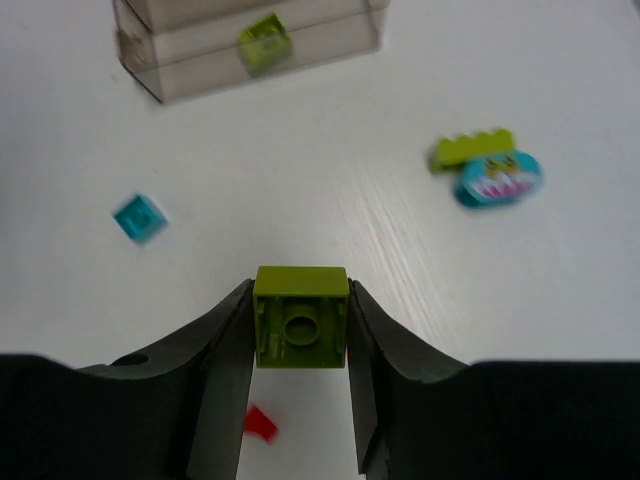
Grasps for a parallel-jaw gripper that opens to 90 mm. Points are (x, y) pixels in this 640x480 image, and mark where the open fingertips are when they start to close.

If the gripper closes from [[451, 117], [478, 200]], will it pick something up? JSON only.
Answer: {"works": false, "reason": "finger_hits_object"}

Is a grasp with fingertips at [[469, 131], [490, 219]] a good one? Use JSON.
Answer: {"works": true}

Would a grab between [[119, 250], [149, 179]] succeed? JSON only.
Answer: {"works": true}

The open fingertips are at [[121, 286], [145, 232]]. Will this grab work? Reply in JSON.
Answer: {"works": false, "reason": "finger_hits_object"}

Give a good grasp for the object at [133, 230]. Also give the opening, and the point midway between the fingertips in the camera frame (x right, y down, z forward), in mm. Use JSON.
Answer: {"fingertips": [[122, 239], [166, 200]], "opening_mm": 55, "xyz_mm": [-164, -24, 364]}

